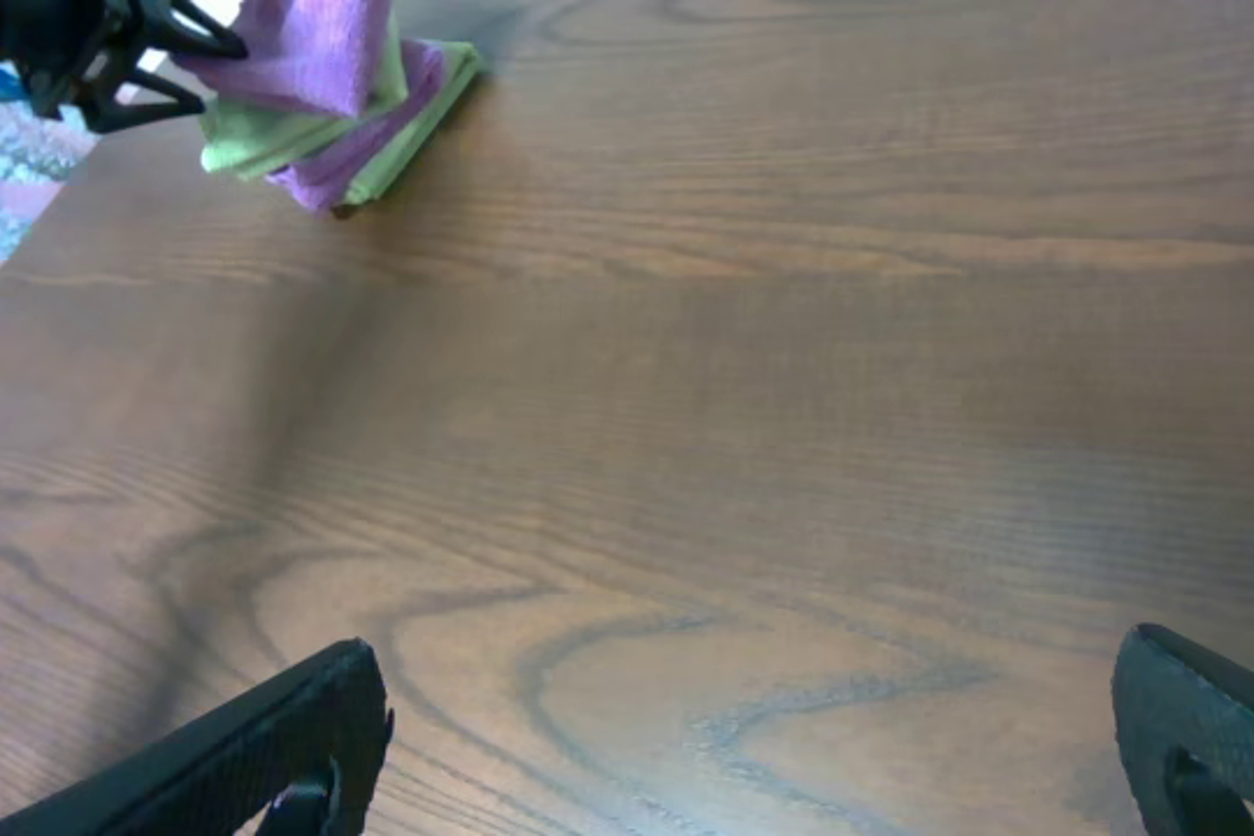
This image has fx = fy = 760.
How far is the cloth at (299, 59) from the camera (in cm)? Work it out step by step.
Physical span ~ 12.6 cm
Opposite edges: (175, 59), (377, 59)
Span in the image = 377 - 175 = 202 px
Distance from the camera = focal length * physical span / span in the image = 760 * 12.6 / 202 = 47.4 cm
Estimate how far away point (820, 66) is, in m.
0.459
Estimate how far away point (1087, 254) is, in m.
0.337
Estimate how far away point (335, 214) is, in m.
0.580
